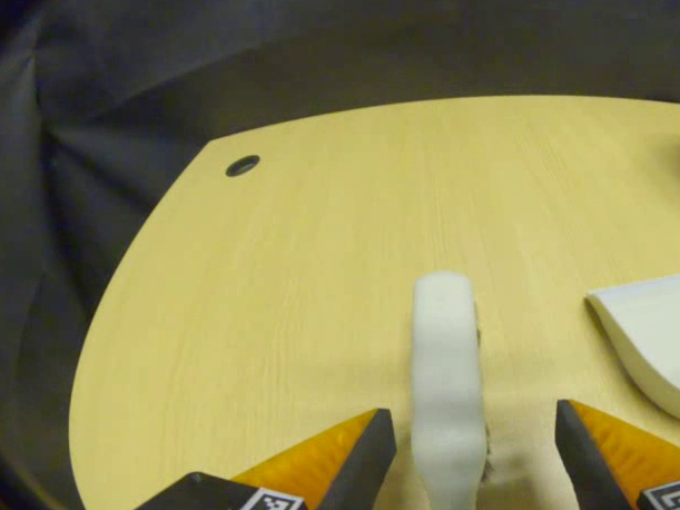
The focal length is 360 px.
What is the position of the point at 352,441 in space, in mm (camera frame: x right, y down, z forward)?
(-1, 75, 113)

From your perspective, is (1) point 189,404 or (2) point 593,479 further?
(1) point 189,404

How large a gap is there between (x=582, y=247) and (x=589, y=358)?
0.102 m

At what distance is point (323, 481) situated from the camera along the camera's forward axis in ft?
0.284

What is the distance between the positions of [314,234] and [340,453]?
237 mm

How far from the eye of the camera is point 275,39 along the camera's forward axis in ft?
1.294

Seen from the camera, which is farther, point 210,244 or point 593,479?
point 210,244

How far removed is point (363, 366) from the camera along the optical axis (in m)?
0.223

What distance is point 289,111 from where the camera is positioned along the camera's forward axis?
50.4 centimetres

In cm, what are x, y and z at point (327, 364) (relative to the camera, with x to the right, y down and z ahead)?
(-1.2, 8.3, 23.3)

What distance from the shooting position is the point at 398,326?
0.764 feet

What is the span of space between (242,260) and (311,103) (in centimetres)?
29.9

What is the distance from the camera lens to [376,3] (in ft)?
1.109

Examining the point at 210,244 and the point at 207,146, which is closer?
the point at 210,244

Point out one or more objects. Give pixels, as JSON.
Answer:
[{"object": "small broom", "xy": [446, 373]}]

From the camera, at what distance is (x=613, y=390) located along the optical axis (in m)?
0.150

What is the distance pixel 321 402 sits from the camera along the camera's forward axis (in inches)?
8.51

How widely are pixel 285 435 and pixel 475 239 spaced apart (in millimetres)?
215
